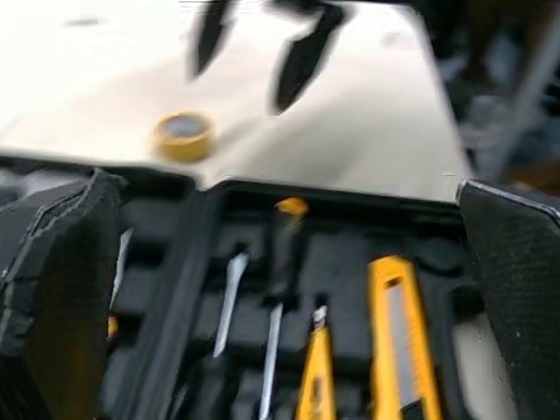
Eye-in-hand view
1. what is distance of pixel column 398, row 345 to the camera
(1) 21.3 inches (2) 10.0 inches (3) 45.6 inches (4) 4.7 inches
(2) 10.0 inches
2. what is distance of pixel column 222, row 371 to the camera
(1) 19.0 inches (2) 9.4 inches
(2) 9.4 inches
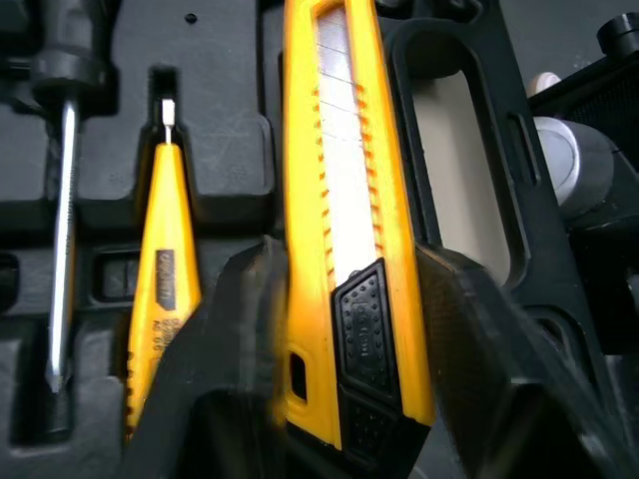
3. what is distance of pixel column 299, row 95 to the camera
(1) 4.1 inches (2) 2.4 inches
(1) 4.1 inches
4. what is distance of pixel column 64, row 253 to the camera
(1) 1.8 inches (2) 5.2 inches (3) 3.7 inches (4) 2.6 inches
(3) 3.7 inches
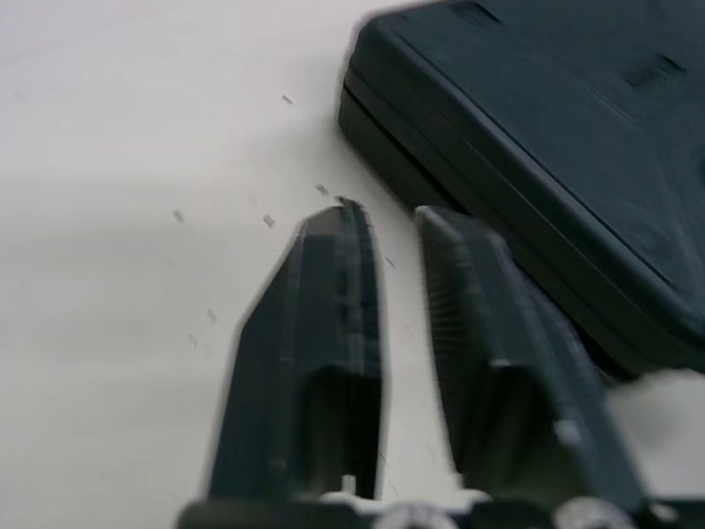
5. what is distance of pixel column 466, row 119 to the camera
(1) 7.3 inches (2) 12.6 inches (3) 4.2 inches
(1) 7.3 inches
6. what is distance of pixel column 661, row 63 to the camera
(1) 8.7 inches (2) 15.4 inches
(1) 8.7 inches
